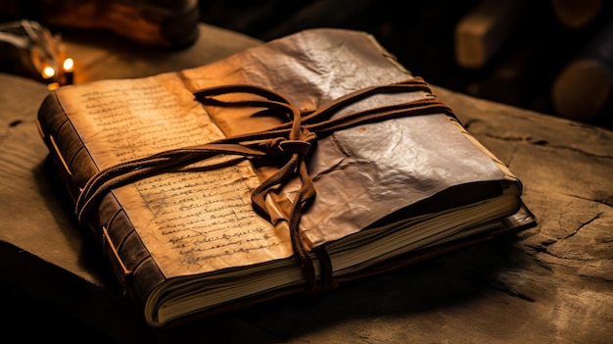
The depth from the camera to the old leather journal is 52.0 cm.
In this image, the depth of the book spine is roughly 50.6 cm.
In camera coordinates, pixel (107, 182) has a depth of 51.3 cm.
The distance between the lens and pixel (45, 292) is 54.5 cm.
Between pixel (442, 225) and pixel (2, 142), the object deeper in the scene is pixel (2, 142).
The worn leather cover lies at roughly 58.1 cm from the camera.
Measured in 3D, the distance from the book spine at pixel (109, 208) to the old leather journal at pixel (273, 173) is 7.4 cm.
